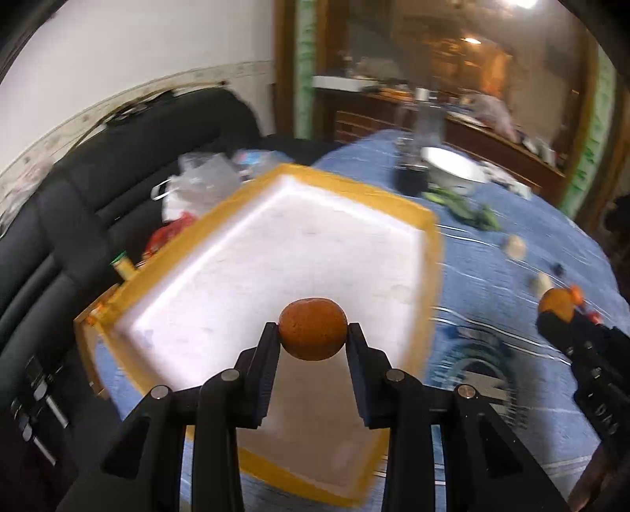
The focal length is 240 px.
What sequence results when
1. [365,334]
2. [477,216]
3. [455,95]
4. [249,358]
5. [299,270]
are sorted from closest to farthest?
[249,358], [365,334], [299,270], [477,216], [455,95]

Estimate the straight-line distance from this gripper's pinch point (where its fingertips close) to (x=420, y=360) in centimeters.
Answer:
8.3

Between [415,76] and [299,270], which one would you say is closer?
[299,270]

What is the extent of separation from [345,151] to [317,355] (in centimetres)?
45.2

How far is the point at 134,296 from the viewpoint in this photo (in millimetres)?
163

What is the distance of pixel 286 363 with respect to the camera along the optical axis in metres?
0.173

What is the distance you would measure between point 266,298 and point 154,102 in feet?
3.234

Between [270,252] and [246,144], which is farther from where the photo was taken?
[246,144]

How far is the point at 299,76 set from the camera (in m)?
1.003

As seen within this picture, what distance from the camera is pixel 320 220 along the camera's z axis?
29.0 centimetres

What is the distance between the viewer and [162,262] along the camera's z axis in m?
0.185

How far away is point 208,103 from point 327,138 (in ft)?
1.913

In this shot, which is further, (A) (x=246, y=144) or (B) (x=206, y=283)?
(A) (x=246, y=144)

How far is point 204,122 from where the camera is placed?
771 millimetres

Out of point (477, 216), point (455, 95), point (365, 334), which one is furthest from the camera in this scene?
point (455, 95)

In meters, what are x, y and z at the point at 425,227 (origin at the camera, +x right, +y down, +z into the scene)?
(0.137, -0.047, 0.272)

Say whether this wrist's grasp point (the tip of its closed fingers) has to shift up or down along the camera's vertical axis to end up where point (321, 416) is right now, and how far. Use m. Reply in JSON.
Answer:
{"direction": "down", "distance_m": 0.070}

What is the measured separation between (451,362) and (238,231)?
0.256 m

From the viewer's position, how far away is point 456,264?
26.0 centimetres

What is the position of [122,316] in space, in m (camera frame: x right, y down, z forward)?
(-0.157, 0.042, 0.153)

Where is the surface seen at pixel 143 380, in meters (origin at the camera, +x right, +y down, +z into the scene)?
(-0.120, 0.081, 0.128)

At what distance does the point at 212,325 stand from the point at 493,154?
1004 millimetres

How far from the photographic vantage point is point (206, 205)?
0.523m

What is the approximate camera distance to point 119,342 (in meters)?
0.146

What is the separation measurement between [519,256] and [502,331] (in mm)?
146

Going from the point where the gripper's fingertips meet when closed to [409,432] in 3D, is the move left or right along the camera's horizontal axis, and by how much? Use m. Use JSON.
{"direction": "right", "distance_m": 0.026}

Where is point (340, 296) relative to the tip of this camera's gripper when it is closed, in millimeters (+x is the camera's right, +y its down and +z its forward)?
(26, -7, 88)
